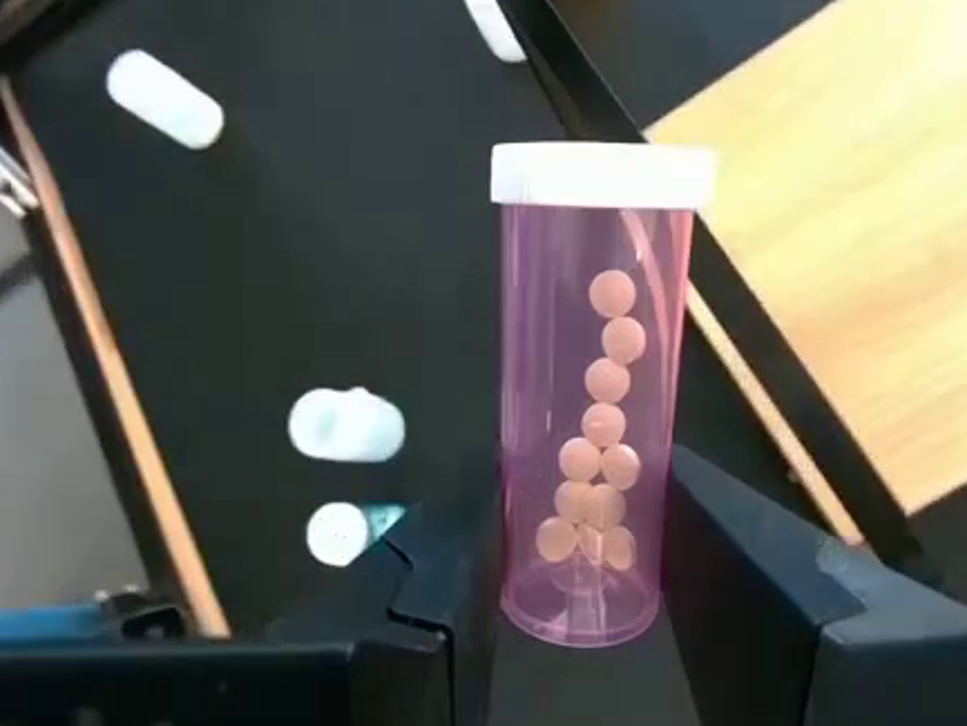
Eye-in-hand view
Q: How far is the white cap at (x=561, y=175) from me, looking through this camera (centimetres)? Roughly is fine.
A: Around 8 cm.
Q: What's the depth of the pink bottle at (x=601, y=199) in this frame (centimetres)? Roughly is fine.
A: 8 cm or so.
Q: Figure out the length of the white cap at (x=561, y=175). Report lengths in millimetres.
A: It's 26 mm long.
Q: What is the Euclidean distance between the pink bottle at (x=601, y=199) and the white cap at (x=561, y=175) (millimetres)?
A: 5 mm or so.
